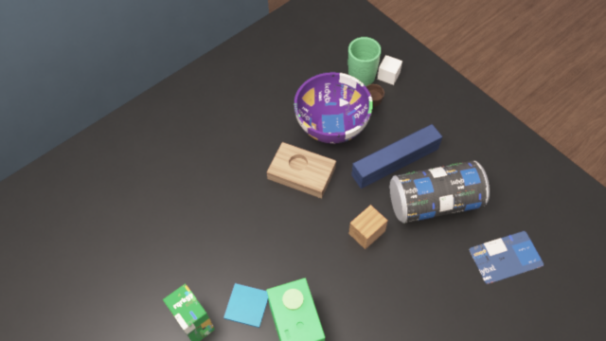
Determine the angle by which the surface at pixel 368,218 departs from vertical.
~90 deg

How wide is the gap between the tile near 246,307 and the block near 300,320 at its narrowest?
~0.6 cm

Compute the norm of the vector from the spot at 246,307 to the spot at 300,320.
~10.4 cm

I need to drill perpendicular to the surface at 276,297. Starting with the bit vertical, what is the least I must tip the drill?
~1 deg

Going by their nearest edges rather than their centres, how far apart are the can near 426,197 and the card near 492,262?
~4.8 cm

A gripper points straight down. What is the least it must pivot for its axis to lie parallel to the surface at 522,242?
~90 deg

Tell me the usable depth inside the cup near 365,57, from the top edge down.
~5.8 cm

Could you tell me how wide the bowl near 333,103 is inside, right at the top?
~10.7 cm

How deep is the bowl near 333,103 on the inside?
~5.6 cm

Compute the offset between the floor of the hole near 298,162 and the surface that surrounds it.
~1.1 cm

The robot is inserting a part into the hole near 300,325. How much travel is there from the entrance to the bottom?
~0.4 cm

